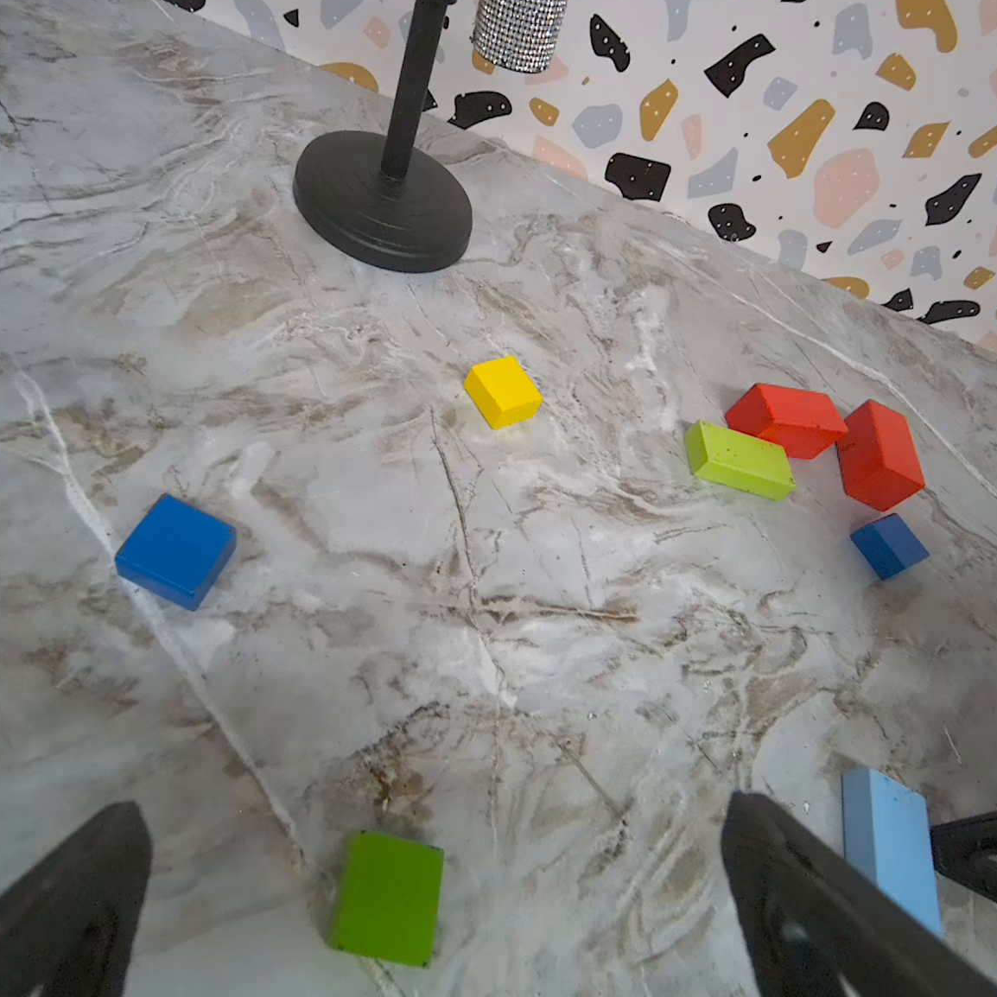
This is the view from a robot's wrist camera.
If the green block @ (x=395, y=869) and the blue block @ (x=885, y=811) swapped places, would the green block @ (x=395, y=869) end up farther left in the picture?
No
If someone who confuses left with right were asked to point at the object on the left here, which would they point at, the green block @ (x=395, y=869) or the blue block @ (x=885, y=811)?
The blue block
Splitting the image down the middle and listing items per half, on which half's list, right or left, does the blue cube @ (x=176, y=552) appear?
Left
If a gradient fades the image to black at its bottom edge, which of the blue cube @ (x=176, y=552) or the green block @ (x=395, y=869) would be dimmed more?
The green block
